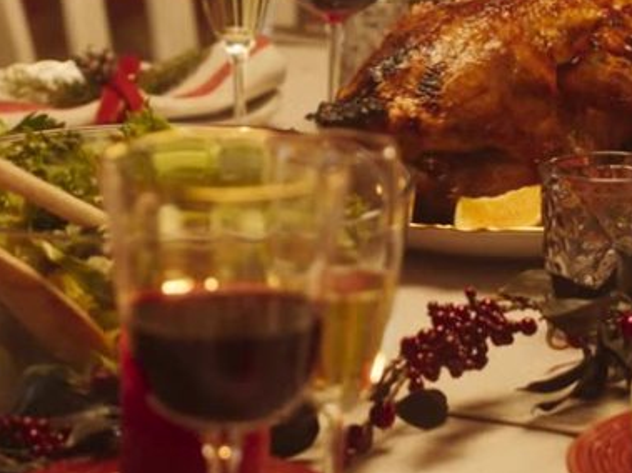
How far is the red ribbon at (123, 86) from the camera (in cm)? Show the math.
Edge pixels: (132, 55), (118, 124)
Real span ~ 4.3 cm
Span in the image = sqrt((132 - 118)**2 + (124 - 55)**2) = 70 px
Focal length ~ 3340 px
Depth = focal length * real span / span in the image = 3340 * 4.3 / 70 = 205.2 cm
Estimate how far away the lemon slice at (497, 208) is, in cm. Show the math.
Edge pixels: (453, 218), (541, 206)
Real span ~ 5.0 cm
Span in the image = sqrt((541 - 453)**2 + (218 - 206)**2) = 89 px
Depth = focal length * real span / span in the image = 3340 * 5.0 / 89 = 187.6 cm
